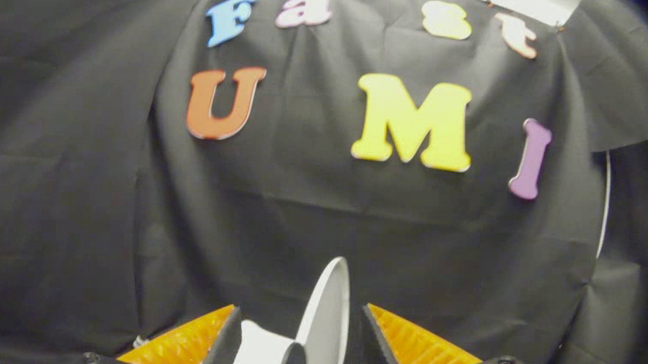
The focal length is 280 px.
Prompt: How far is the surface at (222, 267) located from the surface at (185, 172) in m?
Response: 0.459 metres

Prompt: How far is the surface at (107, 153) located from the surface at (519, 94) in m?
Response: 1.508 metres

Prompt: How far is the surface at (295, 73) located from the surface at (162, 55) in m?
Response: 0.550 metres

